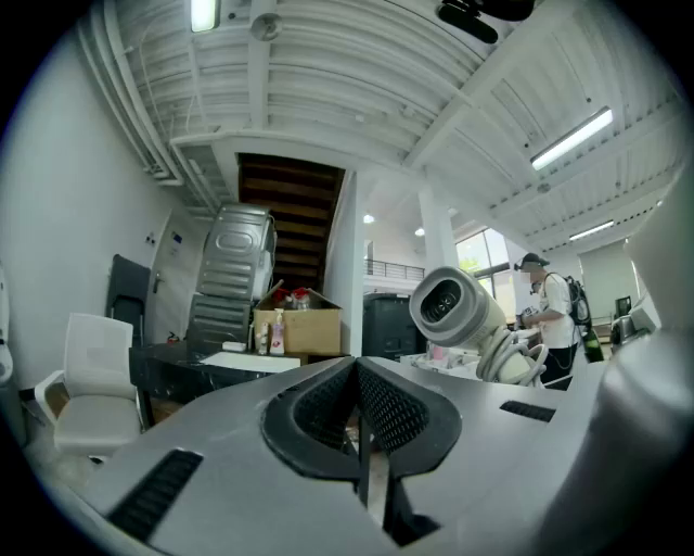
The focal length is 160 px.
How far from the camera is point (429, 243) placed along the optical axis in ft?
5.513

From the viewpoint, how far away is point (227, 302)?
106.7cm

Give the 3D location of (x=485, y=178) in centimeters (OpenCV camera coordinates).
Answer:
(187.7, -138.8, 172.9)

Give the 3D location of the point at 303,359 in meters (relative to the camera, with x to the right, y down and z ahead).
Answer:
(-0.272, 0.463, 0.839)

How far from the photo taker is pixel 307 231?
7.425ft

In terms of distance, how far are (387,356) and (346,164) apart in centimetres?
199.6

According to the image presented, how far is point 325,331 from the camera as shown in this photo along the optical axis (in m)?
1.001

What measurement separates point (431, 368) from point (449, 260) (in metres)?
1.104

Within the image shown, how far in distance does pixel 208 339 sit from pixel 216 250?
0.699 metres

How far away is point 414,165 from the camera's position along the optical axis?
5.310 ft

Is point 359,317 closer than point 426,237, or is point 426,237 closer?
point 359,317

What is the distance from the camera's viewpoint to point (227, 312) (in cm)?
105.1

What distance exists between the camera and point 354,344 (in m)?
1.259

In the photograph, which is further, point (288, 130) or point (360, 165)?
point (360, 165)

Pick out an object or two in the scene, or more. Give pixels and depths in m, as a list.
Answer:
- hair dryer [454, 308]: 0.111 m

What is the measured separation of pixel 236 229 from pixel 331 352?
48.47 inches

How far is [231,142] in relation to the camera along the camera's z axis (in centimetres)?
115.6
